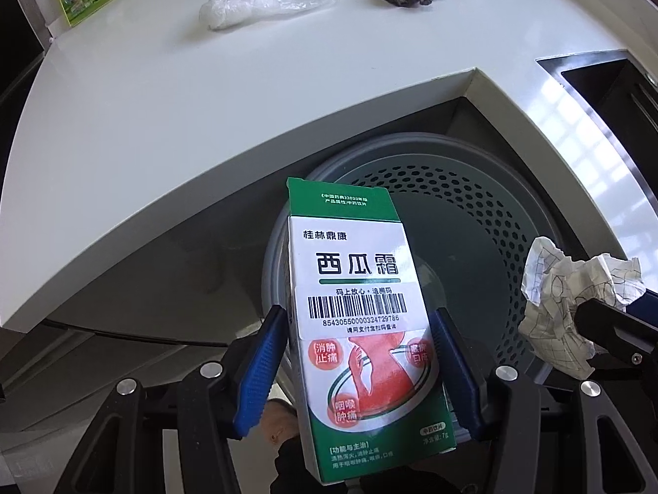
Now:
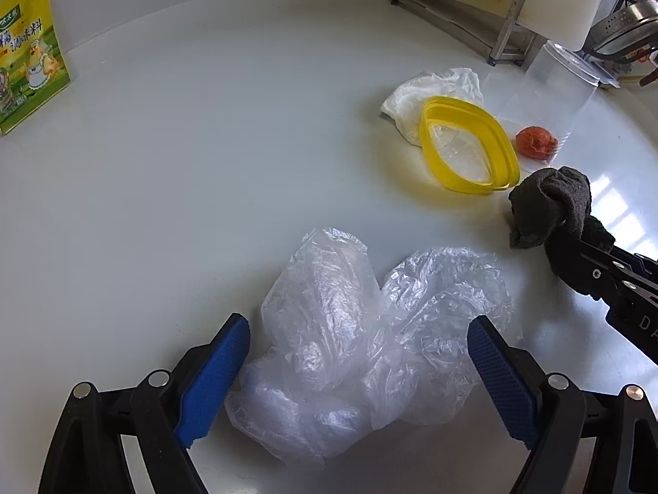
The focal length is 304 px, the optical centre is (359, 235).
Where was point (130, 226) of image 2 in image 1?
[174, 10]
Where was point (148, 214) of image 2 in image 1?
[183, 6]
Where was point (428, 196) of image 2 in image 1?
out of view
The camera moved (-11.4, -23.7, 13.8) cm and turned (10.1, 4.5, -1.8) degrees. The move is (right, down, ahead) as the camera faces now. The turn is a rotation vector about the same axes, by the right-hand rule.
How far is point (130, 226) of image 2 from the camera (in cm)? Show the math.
In image 1: (174, 10)
Lens distortion: too large to triangulate
Estimated depth ≈ 13.5 cm
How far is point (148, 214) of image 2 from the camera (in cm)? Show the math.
In image 1: (183, 6)
Lens distortion: too large to triangulate
Estimated depth ≈ 14.1 cm
